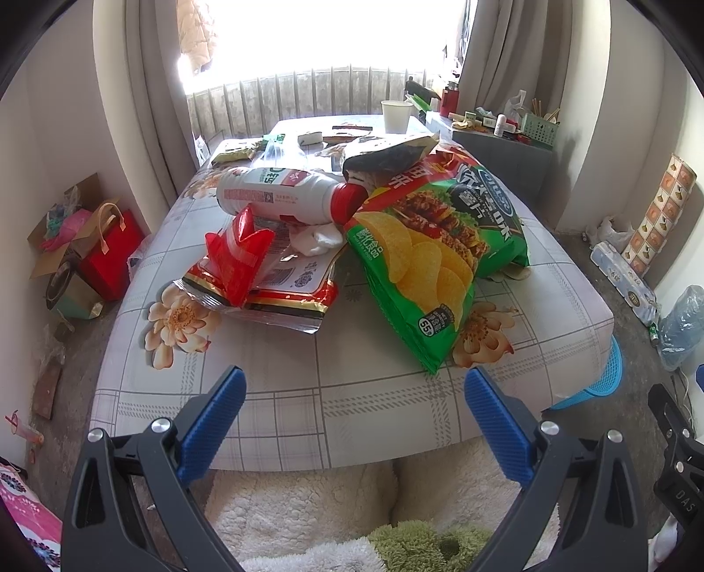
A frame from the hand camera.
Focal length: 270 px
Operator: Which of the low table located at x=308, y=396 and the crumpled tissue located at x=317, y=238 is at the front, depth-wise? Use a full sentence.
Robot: Comparing the low table located at x=308, y=396 with the crumpled tissue located at x=317, y=238, the nearer to the camera is the low table.
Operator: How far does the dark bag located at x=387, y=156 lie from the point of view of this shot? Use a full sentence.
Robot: The distance between the lens and the dark bag located at x=387, y=156 is 20.8 cm.
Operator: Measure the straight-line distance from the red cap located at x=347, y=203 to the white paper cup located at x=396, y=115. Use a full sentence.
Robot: The 3D distance between the red cap located at x=347, y=203 and the white paper cup located at x=396, y=115 comes to 44.9 cm.
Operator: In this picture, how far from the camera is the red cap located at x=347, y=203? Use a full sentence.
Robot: From where the picture was taken, the red cap located at x=347, y=203 is about 22.0 cm away.
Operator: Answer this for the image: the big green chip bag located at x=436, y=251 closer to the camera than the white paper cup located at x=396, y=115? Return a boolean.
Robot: True
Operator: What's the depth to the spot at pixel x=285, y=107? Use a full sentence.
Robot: The camera sees the spot at pixel x=285, y=107 at a depth of 179.2 cm.
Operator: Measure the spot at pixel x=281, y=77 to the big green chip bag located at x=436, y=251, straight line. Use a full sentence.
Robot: distance from the spot at pixel x=281, y=77 to the big green chip bag located at x=436, y=251 is roughly 228.8 cm
